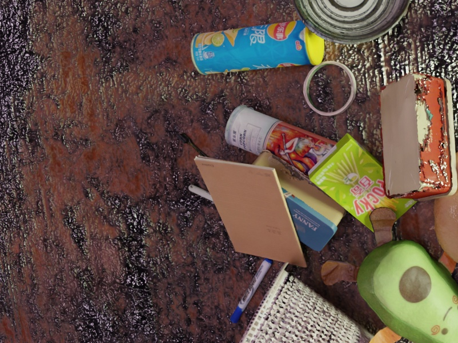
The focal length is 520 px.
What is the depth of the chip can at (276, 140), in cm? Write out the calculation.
Edge pixels: (227, 120), (323, 158)
Actual span across the view ≈ 16.7 cm
Apparent span = √((323 - 227)² + (158 - 120)²) = 103 px
Depth = focal length · actual span / apparent span = 520 · 16.7 / 103 = 84.3 cm
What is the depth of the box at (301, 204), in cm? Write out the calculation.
Edge pixels: (253, 162), (335, 233)
Actual span across the view ≈ 17.2 cm
Apparent span = √((335 - 253)² + (233 - 162)²) = 108 px
Depth = focal length · actual span / apparent span = 520 · 17.2 / 108 = 82.8 cm
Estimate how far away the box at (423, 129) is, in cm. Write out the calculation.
Edge pixels: (415, 73), (421, 200)
Actual span across the view ≈ 17.8 cm
Apparent span = √((421 - 415)² + (200 - 73)²) = 127 px
Depth = focal length · actual span / apparent span = 520 · 17.8 / 127 = 72.9 cm
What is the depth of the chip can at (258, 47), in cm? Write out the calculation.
Edge pixels: (190, 52), (324, 41)
Actual span across the view ≈ 21.7 cm
Apparent span = √((324 - 190)² + (52 - 41)²) = 134 px
Depth = focal length · actual span / apparent span = 520 · 21.7 / 134 = 84.2 cm
